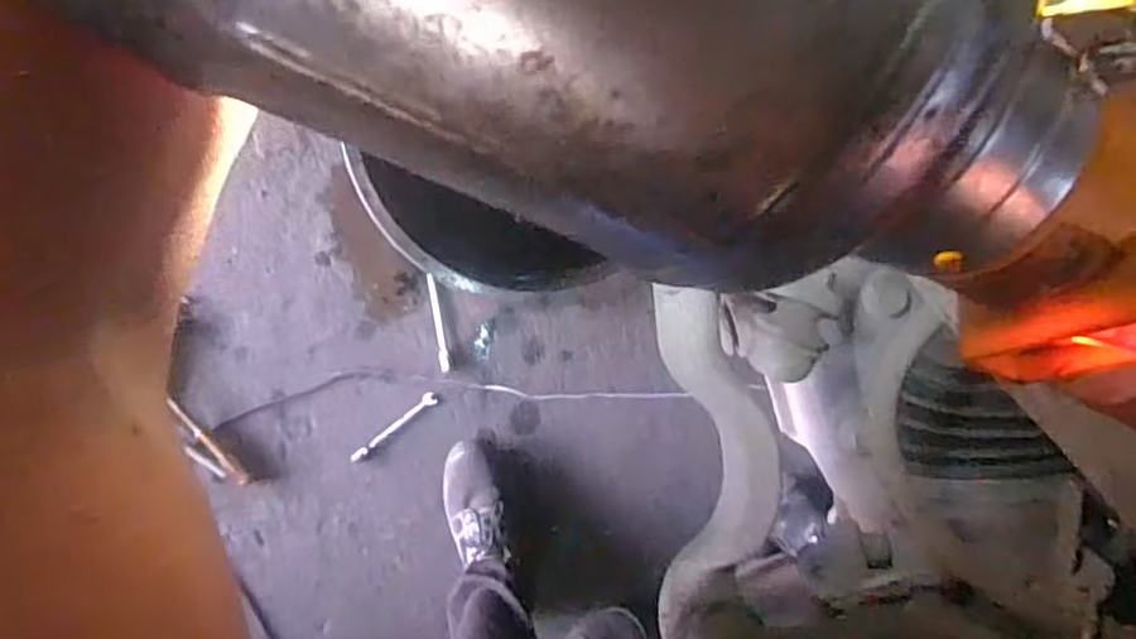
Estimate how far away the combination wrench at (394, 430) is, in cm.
134.9
